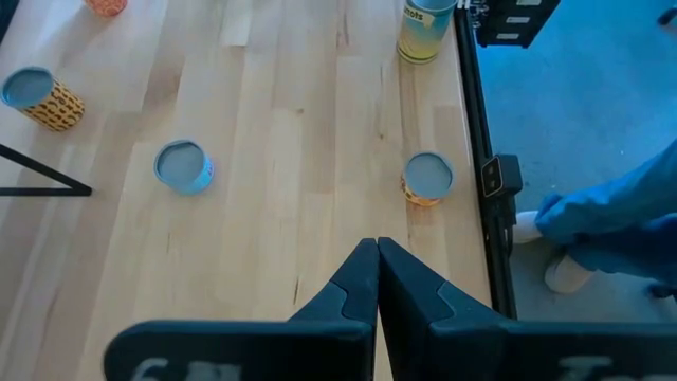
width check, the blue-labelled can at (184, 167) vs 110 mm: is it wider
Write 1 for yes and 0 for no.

0

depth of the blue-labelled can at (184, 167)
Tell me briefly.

In camera coordinates, the blue-labelled can at (184, 167) has a depth of 437 mm.

